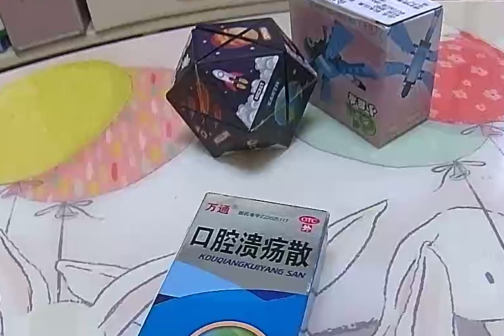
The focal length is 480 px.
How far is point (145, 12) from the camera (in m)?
1.04
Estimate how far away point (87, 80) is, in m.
0.26
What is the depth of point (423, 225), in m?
0.16
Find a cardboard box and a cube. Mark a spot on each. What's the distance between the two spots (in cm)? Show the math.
Cardboard box: pixel (367, 35), depth ≈ 16.4 cm
Cube: pixel (242, 87), depth ≈ 17.9 cm
Difference in the image plane ≈ 5.1 cm
Depth difference = 17.9 − 16.4 = 1.5 cm
Total distance = √(difference in the image plane² + depth difference²) = √(5.1² + 1.5²) = 5.3 cm
